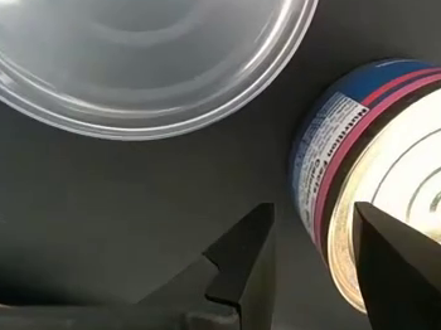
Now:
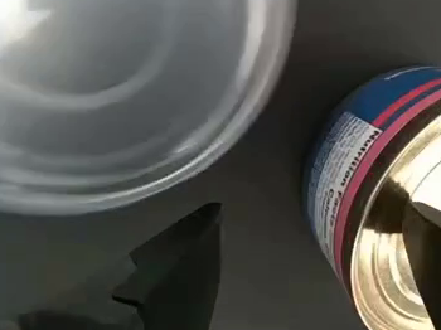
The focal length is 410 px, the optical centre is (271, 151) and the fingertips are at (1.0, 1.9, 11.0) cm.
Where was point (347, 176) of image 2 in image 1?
[333, 148]
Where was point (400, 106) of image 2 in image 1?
[387, 89]
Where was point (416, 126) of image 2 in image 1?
[399, 107]
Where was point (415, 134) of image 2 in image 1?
[396, 114]
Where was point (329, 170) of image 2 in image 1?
[317, 142]
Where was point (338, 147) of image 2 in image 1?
[327, 123]
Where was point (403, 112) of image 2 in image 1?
[389, 95]
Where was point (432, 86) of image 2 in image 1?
[417, 74]
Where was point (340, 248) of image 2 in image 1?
[320, 214]
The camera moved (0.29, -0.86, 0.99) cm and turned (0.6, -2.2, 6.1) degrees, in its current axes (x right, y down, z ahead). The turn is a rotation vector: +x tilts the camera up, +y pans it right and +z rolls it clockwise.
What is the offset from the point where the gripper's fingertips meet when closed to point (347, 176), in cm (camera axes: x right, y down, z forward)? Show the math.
Match in image 1: (333, 148)
Lens distortion: small
Corrected for the turn = (333, 148) rotated by (-0.6, 2.2, -6.1) degrees = (349, 145)
Disparity in y = 145 - 176 = -31 px
Pixels from centre = 145 - 151 = -6 px
Depth = (focal length · move down - pixels from centre · move ahead) / disparity = (410 · (-0.86) - (-6) · 0.99) / (-31) = (-352.6 - (-5.94)) / (-31) = -346.66 / (-31) = 11.2 cm
Right of the camera = (x - centre x) · depth / focal length = (347 - 271) · 11.2 / 410 = 2.1 cm
Down from the camera = (y - centre y) · depth / focal length = (176 - 151) · 11.2 / 410 = 0.7 cm
Offset = (right, down, depth) - fingertips = (2.1, 0.7, 11.2) - (1.0, 1.9, 11.0) = (1.1, -1.2, 0.2) cm
If I closed now, would that point be between the fingertips? maybe
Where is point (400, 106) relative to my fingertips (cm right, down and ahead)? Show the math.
Match in image 1: (387, 89)
Lens distortion: small
Corrected for the turn = (387, 89) rotated by (-0.6, 2.2, -6.1) degrees = (397, 80)
Disparity in y = 80 - 106 = -26 px
Pixels from centre = 80 - 151 = -71 px
Depth = (focal length · move down - pixels from centre · move ahead) / disparity = (410 · (-0.86) - (-71) · 0.99) / (-26) = (-352.6 - (-70.29)) / (-26) = -282.31 / (-26) = 10.9 cm
Right of the camera = (x - centre x) · depth / focal length = (400 - 271) · 10.9 / 410 = 3.4 cm
Down from the camera = (y - centre y) · depth / focal length = (106 - 151) · 10.9 / 410 = -1.2 cm
Offset = (right, down, depth) - fingertips = (3.4, -1.2, 10.9) - (1.0, 1.9, 11.0) = (2.4, -3.1, -0.1) cm
If I closed now, would that point be between the fingertips? no
